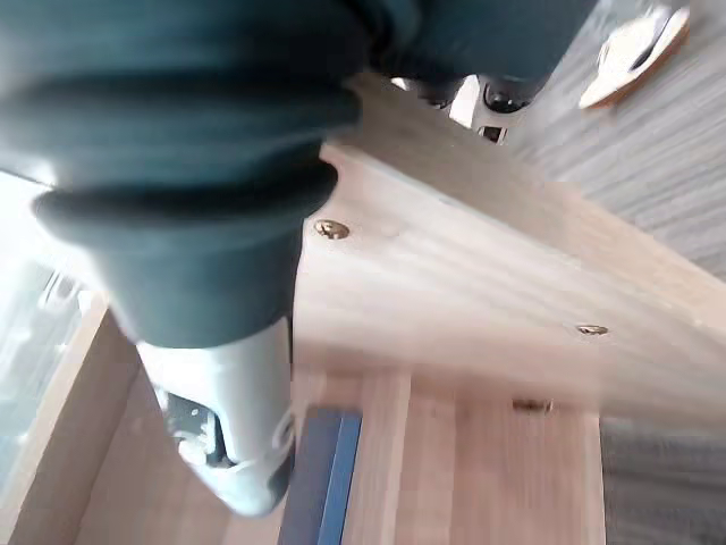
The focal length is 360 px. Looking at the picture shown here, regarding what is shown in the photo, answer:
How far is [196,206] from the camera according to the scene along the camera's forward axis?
0.179 ft

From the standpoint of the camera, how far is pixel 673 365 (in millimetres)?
171

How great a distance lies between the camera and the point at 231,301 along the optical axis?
0.068 meters

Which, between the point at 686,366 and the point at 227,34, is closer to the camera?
the point at 227,34

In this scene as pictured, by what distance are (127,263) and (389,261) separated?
7.9 centimetres

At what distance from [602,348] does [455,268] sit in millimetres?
103

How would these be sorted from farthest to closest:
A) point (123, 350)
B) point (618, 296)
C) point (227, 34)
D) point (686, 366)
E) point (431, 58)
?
1. point (123, 350)
2. point (686, 366)
3. point (618, 296)
4. point (431, 58)
5. point (227, 34)

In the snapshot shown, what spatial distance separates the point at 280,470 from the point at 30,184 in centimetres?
12.0

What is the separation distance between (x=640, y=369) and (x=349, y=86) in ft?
0.671

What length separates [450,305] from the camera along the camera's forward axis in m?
0.145

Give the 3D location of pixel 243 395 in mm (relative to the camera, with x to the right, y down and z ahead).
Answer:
(-24, 24, 83)

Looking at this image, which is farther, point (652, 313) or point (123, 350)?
point (123, 350)

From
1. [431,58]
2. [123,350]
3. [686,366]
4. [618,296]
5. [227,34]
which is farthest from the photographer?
[123,350]

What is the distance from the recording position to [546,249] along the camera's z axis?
3.82 inches

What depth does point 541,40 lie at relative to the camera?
0.268 feet

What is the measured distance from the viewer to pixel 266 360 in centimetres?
8.3

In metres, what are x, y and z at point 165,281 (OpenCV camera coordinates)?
(-0.031, -0.002, 0.062)

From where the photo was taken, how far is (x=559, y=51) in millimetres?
87

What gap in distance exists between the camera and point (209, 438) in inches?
3.37

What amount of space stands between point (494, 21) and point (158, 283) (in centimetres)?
8.3

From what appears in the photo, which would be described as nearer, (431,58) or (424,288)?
(431,58)

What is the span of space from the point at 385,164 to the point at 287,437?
0.076 metres

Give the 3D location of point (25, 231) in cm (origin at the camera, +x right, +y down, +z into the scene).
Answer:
(-14.2, -2.6, 15.9)
